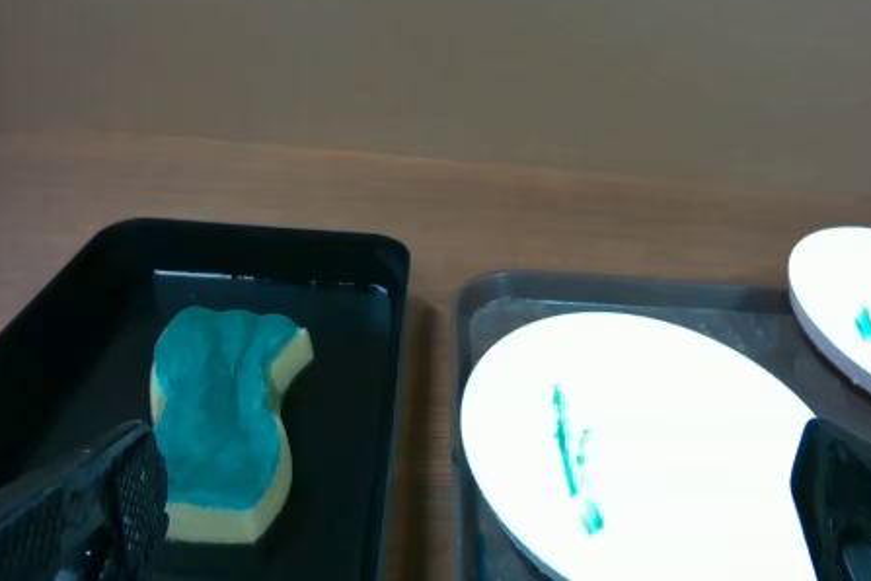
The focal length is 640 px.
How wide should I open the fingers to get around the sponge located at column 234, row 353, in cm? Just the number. 5.9
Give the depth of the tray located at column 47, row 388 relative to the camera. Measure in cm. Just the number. 31.5
